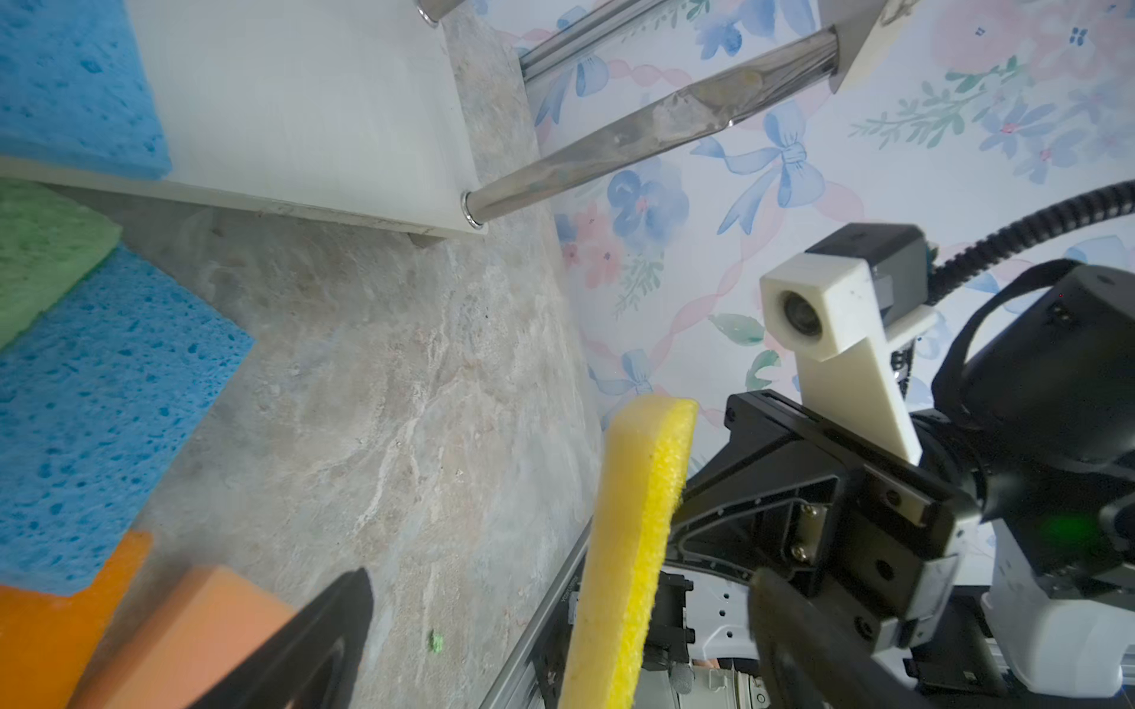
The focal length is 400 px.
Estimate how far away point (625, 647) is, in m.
0.11
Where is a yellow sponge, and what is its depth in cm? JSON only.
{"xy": [636, 547], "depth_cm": 10.9}
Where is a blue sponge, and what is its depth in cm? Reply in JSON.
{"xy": [116, 373], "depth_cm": 16.5}
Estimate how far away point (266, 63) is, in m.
0.20
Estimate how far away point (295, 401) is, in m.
0.25
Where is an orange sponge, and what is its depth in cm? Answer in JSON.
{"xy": [219, 616], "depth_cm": 17.8}
